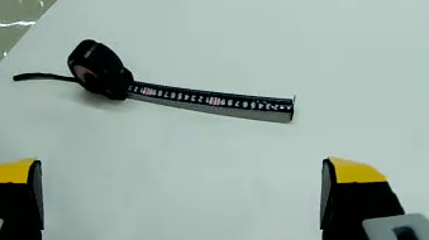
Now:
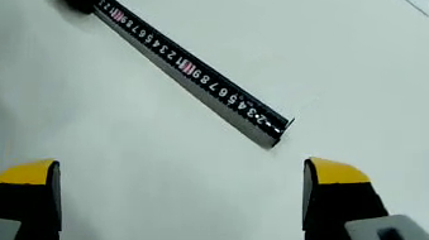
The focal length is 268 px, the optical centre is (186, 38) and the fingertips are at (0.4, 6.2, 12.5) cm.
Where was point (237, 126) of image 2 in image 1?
[263, 119]
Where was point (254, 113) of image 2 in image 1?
[270, 105]
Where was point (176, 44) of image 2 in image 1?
[200, 91]
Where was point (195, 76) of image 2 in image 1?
[223, 104]
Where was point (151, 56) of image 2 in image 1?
[186, 106]
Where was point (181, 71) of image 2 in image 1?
[212, 105]
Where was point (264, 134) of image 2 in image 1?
[282, 114]
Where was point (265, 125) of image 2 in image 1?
[280, 109]
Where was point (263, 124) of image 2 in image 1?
[279, 109]
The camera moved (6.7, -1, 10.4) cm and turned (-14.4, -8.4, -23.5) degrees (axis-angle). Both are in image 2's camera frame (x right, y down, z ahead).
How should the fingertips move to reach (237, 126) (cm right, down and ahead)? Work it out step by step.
In image 1: (263, 119)
Lens distortion: too large to triangulate
Estimated depth ~ 21.5 cm
Right of the camera ~ 4.3 cm
Down from the camera ~ 7.5 cm
Offset = (right, down, depth) - fingertips = (4.3, 7.5, 21.5) - (0.4, 6.2, 12.5) = (3.9, 1.3, 9.0) cm
Would the fingertips close on that exact spot? no
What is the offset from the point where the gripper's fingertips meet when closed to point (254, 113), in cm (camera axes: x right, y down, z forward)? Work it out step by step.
In image 1: (270, 105)
Lens distortion: too large to triangulate
Estimated depth ~ 20.6 cm
Right of the camera ~ 5.5 cm
Down from the camera ~ 6.1 cm
Offset = (right, down, depth) - fingertips = (5.5, 6.1, 20.6) - (0.4, 6.2, 12.5) = (5.1, -0.1, 8.1) cm
Would the fingertips close on that exact spot? no
